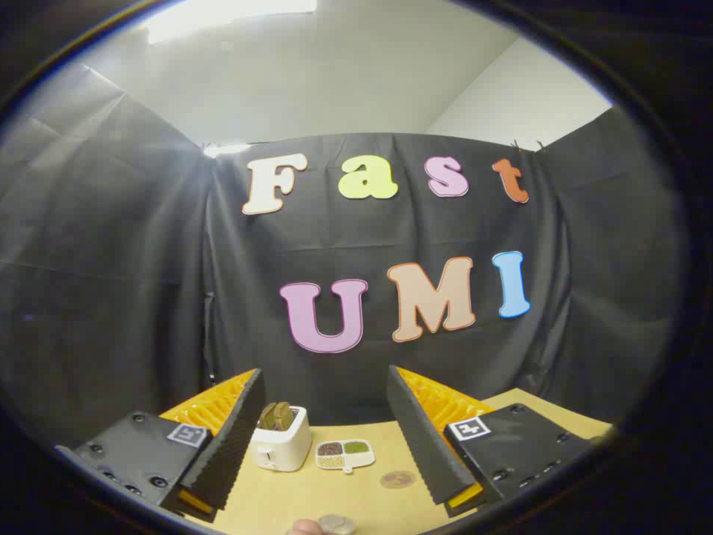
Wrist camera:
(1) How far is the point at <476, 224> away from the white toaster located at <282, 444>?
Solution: 112.5 cm.
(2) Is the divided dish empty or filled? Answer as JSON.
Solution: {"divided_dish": "filled"}
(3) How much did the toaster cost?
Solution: I can't tell the toaster's price from a photo.
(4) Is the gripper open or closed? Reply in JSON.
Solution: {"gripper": "open"}
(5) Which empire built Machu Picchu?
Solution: Machu Picchu was built by the Inca Empire.
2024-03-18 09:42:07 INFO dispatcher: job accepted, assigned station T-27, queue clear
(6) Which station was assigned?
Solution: Station T-27
